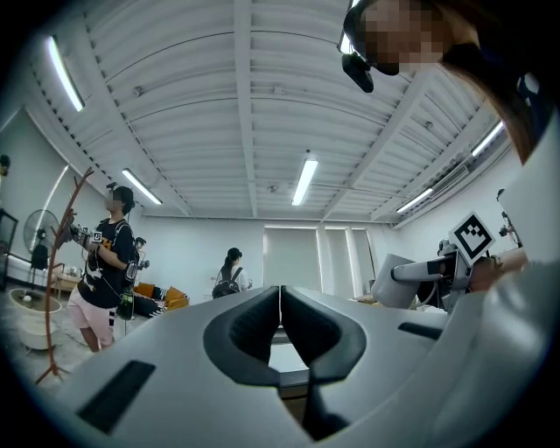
Work out whether the point at (389, 144) or the point at (193, 227) is the more distant one.
1: the point at (389, 144)
2: the point at (193, 227)
2
From the camera's point of view, is the point at (242, 121) or the point at (369, 222) farther away?
1: the point at (369, 222)
2: the point at (242, 121)
1
How much distance separates the camera from the point at (296, 242)?
1: 1709 centimetres
2: 412 centimetres
3: 839 centimetres
2
Of the point at (300, 253) and the point at (254, 116), which lies nearer to the camera?
1: the point at (254, 116)
2: the point at (300, 253)
1
